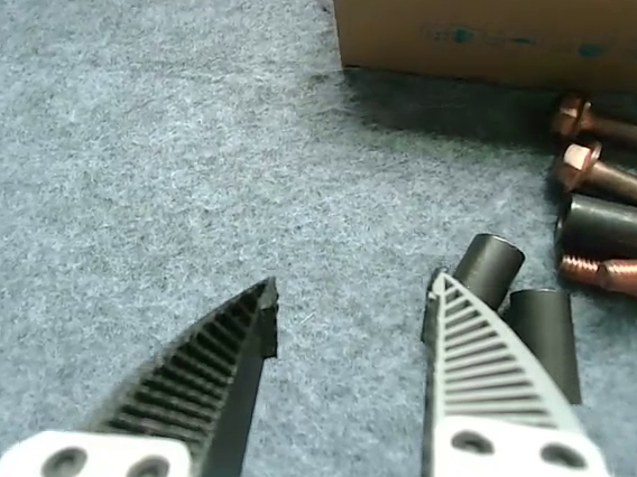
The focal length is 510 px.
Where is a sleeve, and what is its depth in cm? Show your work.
Location: (488, 267)
Edges: (465, 254), (512, 281)
Size in pixels = √((512 − 465)² + (281 − 254)²) = 54 px
True size ≈ 1.7 cm
Distance = focal length × true size ÷ size in pixels = 510 × 1.7 ÷ 54 = 16.1 cm
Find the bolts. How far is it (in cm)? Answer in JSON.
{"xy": [609, 177], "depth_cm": 17.1}
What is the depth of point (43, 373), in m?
0.19
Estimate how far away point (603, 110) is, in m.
0.19
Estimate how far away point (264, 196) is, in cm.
20.0
